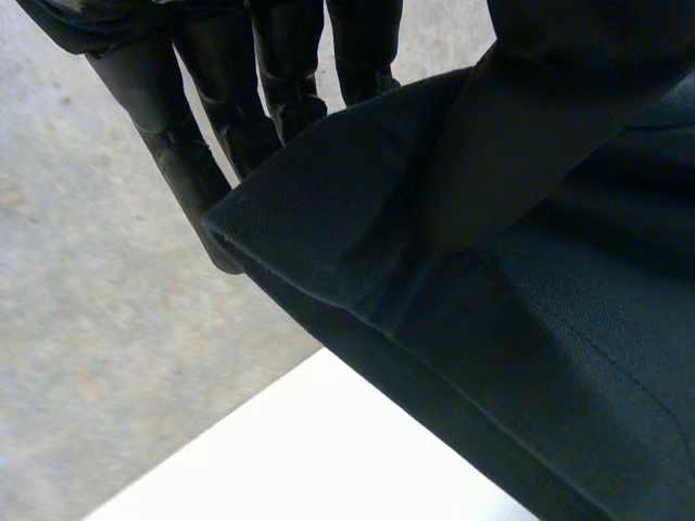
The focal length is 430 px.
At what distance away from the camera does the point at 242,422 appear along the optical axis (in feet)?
1.989

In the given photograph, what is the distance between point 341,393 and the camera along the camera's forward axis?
0.546m

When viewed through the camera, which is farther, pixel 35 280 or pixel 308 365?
pixel 308 365

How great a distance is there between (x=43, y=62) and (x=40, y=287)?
28.6 centimetres

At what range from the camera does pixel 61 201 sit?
1.806 ft

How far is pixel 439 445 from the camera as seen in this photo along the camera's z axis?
0.382 m

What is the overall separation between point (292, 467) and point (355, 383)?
0.133 m

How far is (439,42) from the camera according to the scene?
0.772 m

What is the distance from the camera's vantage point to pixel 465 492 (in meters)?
0.325

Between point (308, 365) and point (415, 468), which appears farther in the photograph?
point (308, 365)

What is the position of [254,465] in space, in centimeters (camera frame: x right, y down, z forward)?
(-11.0, 23.5, 49.6)

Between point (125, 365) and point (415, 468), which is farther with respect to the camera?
point (125, 365)

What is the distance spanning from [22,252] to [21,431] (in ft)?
0.761

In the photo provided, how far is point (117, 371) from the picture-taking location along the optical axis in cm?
58.8

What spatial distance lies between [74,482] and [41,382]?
0.146 metres

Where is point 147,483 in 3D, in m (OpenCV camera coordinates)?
(-0.279, 0.304, 0.585)

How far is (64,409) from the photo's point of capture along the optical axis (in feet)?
1.852

